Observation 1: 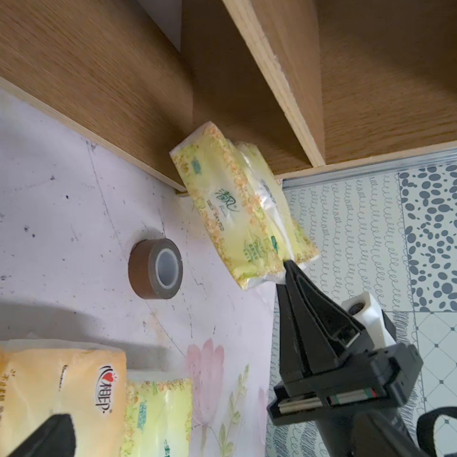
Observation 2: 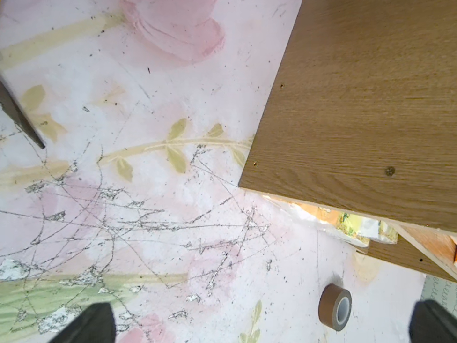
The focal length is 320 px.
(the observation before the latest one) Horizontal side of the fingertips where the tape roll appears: left
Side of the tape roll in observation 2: right.
